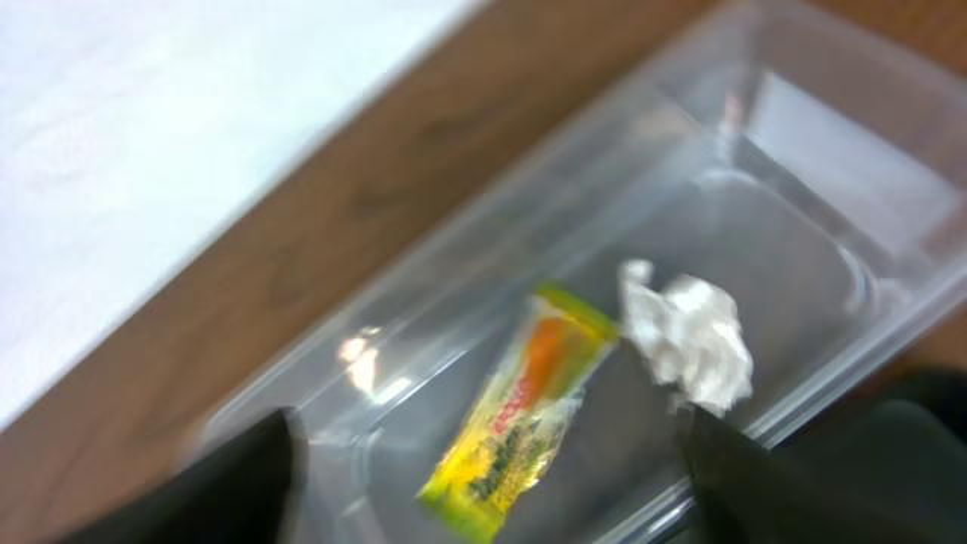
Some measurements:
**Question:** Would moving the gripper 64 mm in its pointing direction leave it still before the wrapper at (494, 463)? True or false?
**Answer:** true

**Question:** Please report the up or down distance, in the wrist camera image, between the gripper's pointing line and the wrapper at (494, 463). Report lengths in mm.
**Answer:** down by 118

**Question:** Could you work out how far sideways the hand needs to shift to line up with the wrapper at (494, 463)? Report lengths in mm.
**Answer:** right by 7

